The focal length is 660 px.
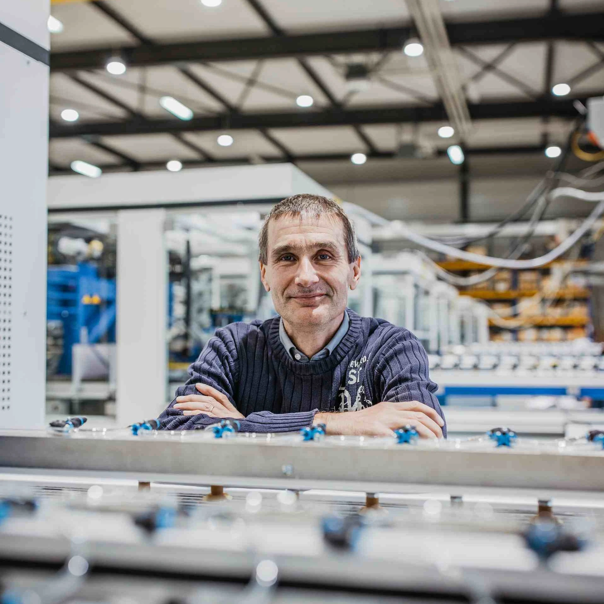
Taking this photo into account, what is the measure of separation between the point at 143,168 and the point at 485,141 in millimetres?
6066

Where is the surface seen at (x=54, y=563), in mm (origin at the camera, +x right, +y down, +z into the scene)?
(-241, 255, 646)

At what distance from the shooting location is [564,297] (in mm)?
11617

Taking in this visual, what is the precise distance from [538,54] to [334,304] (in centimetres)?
699

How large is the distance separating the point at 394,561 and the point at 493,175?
12.2 meters

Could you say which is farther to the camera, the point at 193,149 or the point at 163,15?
the point at 193,149

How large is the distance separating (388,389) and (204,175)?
258 cm

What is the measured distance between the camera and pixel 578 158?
1178 cm

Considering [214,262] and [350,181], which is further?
[350,181]

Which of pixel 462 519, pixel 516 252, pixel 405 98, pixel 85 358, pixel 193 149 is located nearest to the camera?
pixel 462 519

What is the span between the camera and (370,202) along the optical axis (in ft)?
40.9

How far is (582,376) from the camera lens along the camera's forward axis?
3492 mm

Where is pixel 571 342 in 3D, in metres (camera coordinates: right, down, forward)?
(3.60, 0.54, 8.89)

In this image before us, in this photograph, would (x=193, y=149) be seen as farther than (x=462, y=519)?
Yes

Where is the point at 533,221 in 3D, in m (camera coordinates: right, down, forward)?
(1.63, -0.57, 4.66)

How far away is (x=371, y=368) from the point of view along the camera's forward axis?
1622 mm

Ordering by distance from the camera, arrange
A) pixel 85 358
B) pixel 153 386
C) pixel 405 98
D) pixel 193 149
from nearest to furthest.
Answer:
pixel 153 386
pixel 85 358
pixel 405 98
pixel 193 149

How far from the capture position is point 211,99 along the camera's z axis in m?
8.91

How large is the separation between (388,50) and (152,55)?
2.44 meters

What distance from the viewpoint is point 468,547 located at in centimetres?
58

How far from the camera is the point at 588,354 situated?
16.2ft

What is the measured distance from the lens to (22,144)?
1484 millimetres

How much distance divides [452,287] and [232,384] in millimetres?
9364
